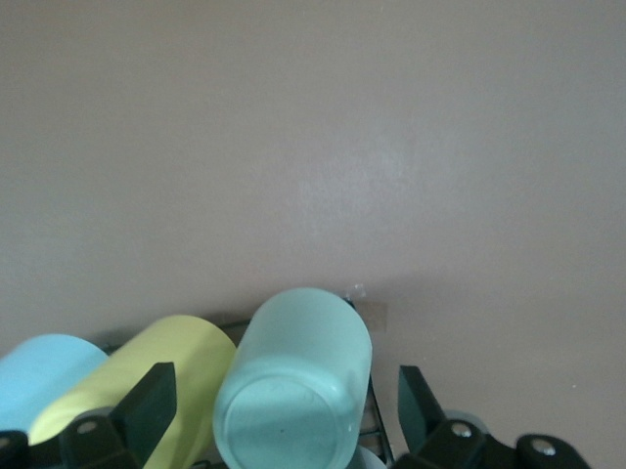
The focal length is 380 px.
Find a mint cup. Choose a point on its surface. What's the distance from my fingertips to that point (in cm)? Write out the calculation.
Where the fingertips would meet: at (290, 373), depth ~ 16.4 cm
Mint cup: at (293, 386), depth ~ 14.1 cm
Ahead = object depth - fingertip depth = 14.1 - 16.4 = -2.3 cm
Right of the fingertips ~ 0.3 cm
Down from the fingertips ~ -0.4 cm
Distance = sqrt(ahead**2 + right**2 + down**2) = sqrt((-2.3)**2 + 0.3**2 + (-0.4)**2) = 2.4 cm
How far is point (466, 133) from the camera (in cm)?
30.4
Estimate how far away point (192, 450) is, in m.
0.17
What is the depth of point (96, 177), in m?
0.31
